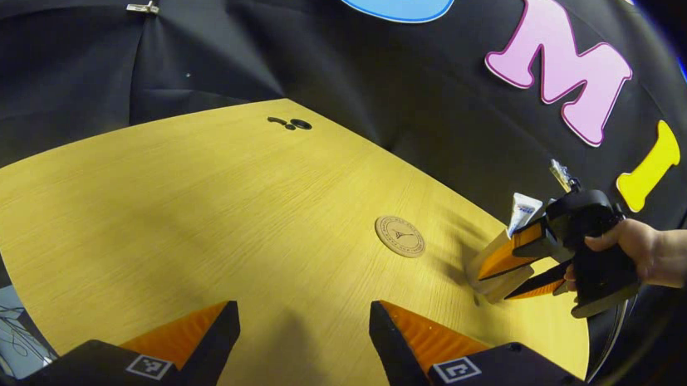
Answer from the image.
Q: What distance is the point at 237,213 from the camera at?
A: 283mm.
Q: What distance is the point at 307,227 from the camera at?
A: 318mm.
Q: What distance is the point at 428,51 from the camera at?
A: 489mm.
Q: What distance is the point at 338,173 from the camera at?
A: 477mm.
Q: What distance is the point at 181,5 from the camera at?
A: 450mm.
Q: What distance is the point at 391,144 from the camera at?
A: 681mm.
